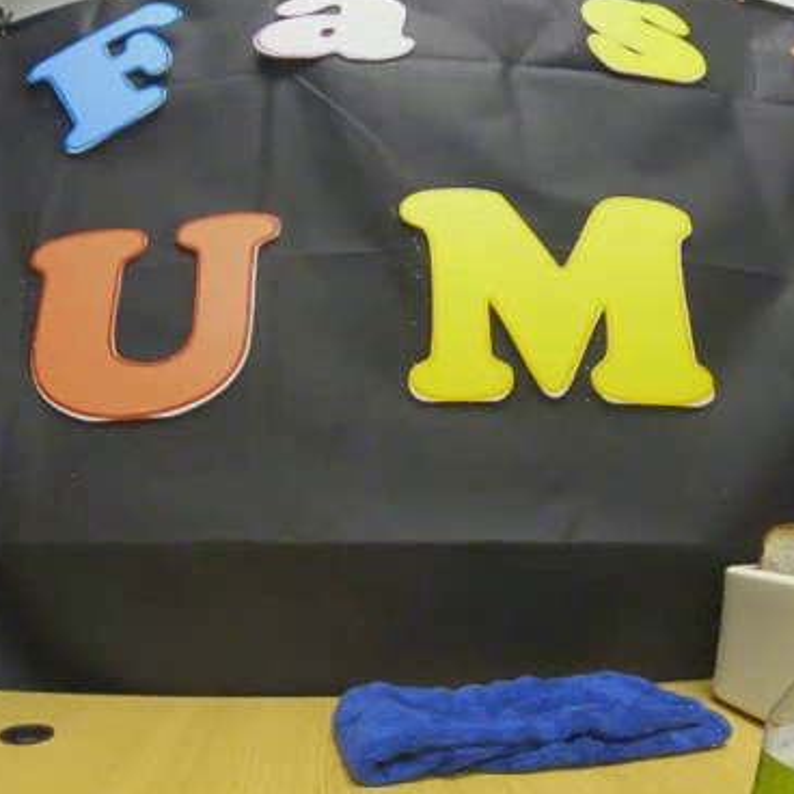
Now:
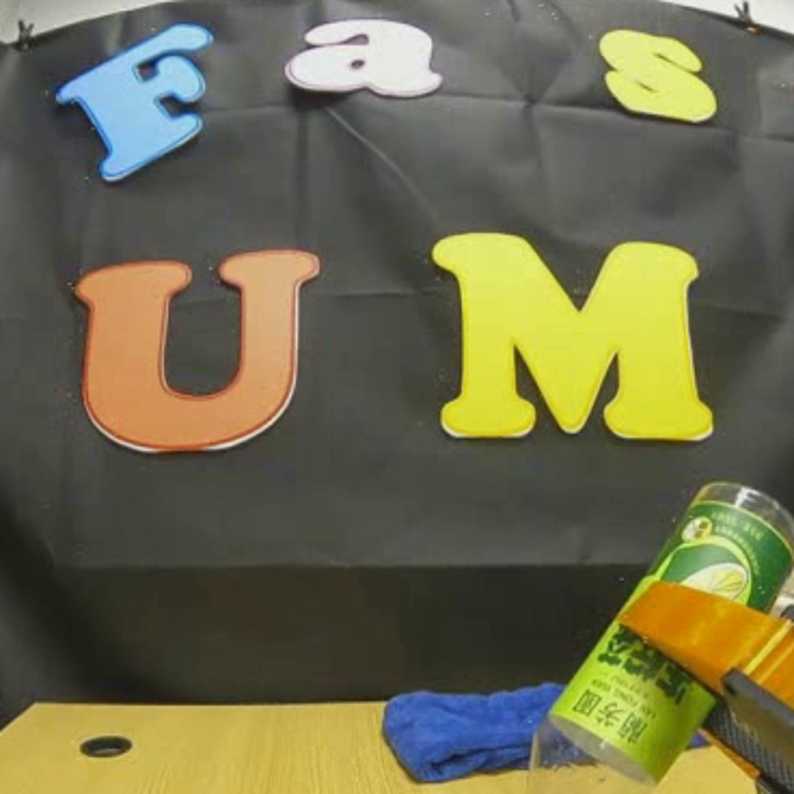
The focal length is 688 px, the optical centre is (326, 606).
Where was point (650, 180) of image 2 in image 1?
[638, 138]
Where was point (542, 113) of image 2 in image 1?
[521, 74]
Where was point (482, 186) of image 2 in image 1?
[456, 145]
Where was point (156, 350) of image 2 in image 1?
[107, 317]
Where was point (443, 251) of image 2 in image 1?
[411, 207]
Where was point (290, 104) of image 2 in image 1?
[258, 72]
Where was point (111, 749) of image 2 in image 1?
[30, 737]
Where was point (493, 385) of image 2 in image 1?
[466, 345]
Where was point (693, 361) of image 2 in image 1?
[689, 321]
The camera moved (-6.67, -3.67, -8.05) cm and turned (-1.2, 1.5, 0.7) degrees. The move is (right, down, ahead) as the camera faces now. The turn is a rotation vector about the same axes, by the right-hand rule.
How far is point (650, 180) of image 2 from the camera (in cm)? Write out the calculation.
Same point in image 1: (638, 138)
Lens distortion: too large to triangulate
Estimated depth ≈ 69.3 cm
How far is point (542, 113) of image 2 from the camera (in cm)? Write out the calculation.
Same point in image 1: (521, 74)
Lens distortion: too large to triangulate
Estimated depth ≈ 70.1 cm
